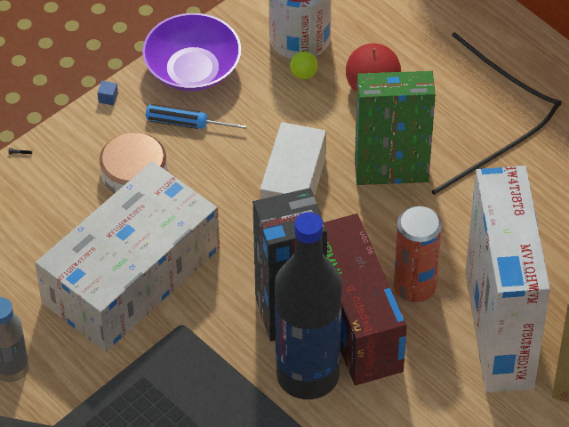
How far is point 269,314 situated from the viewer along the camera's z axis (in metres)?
2.604

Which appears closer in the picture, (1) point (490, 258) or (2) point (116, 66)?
(1) point (490, 258)

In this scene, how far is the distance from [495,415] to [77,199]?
605mm

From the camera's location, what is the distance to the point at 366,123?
8.837 ft

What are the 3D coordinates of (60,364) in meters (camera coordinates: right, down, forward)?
(-0.270, 0.181, 2.635)

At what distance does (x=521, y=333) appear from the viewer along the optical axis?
2.509 meters

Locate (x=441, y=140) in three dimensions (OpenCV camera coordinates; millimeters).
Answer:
(203, -95, 2837)

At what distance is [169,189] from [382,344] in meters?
0.337

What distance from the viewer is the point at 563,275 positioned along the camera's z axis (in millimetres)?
2708

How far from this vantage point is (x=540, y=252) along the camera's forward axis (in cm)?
247.2

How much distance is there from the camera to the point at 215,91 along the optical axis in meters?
2.889

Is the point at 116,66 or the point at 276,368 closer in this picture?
the point at 276,368

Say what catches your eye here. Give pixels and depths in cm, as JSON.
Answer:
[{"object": "bottle", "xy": [308, 316], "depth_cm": 246.1}, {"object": "can", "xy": [417, 253], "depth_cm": 259.9}]

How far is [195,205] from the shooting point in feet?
8.750

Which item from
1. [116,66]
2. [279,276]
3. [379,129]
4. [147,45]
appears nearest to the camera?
[279,276]

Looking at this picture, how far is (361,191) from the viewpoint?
2788 millimetres

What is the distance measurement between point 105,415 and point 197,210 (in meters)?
0.277

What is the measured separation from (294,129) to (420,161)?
0.165 meters
